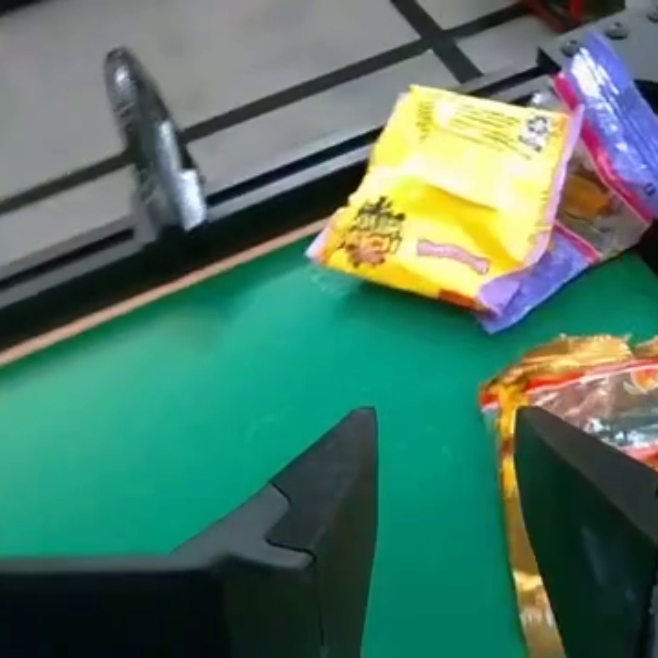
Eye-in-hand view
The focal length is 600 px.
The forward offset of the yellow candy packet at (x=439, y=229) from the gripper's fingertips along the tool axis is 9.5 centimetres.
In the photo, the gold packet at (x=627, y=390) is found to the right of the gripper.
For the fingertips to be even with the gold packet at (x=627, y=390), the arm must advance 5.2 centimetres.
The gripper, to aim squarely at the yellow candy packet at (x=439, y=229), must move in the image up.
